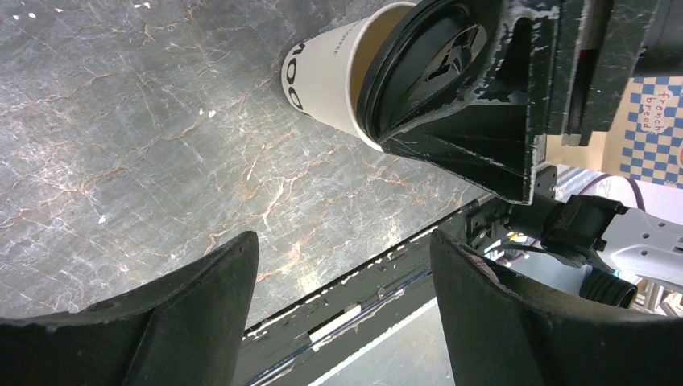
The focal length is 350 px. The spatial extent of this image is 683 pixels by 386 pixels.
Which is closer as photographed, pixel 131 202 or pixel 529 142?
pixel 529 142

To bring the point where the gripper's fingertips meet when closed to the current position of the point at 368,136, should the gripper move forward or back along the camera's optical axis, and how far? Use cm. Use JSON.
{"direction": "forward", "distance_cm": 4.8}

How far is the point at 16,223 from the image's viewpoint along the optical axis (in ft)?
0.740

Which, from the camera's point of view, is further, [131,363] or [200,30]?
[200,30]

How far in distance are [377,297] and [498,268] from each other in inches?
13.77

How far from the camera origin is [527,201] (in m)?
0.149

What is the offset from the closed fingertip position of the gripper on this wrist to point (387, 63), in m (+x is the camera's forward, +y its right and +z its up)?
(0.019, 0.021, 0.082)

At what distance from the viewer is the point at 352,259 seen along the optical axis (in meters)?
0.392

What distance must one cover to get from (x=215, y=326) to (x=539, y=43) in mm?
115

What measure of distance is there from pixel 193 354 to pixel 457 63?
158 millimetres

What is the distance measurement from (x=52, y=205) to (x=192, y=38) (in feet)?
0.487

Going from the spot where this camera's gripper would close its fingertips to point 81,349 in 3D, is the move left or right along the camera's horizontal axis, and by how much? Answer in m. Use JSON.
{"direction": "left", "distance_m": 0.037}

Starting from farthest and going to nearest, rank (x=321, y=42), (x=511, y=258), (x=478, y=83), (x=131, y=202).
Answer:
(x=511, y=258), (x=131, y=202), (x=321, y=42), (x=478, y=83)

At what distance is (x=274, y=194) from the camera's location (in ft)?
1.036

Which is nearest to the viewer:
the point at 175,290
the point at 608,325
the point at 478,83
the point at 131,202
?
the point at 608,325

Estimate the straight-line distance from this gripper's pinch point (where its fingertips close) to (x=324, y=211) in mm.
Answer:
203

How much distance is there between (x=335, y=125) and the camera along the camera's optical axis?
0.237 meters

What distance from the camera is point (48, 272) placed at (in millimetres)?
243

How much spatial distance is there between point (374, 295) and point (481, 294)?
35.1 centimetres

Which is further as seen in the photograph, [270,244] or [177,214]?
[270,244]

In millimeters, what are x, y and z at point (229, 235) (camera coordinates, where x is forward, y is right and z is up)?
(306, -104, -36)

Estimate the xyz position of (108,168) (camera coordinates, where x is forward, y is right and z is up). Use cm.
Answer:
(24.3, -16.8, 1.8)

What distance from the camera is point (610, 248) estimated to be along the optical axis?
38.0 centimetres

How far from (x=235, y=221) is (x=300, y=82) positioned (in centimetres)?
13.4

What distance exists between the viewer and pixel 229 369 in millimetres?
111

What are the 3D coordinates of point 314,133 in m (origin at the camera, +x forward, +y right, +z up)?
(0.318, -0.030, 0.056)

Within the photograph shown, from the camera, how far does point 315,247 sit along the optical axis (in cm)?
35.9
